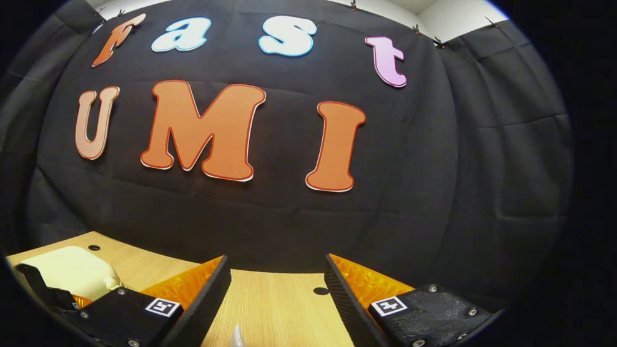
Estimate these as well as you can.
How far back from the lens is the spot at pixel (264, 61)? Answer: 0.527 metres
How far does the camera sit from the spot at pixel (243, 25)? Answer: 0.498 metres
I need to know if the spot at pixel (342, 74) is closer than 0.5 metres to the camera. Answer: no
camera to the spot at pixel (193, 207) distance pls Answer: 0.520 metres
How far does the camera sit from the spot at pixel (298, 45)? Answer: 0.550 metres
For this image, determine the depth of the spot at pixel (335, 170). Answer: 0.607 metres
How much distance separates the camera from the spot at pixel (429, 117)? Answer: 0.688 metres
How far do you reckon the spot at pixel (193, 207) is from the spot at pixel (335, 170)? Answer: 0.452 metres
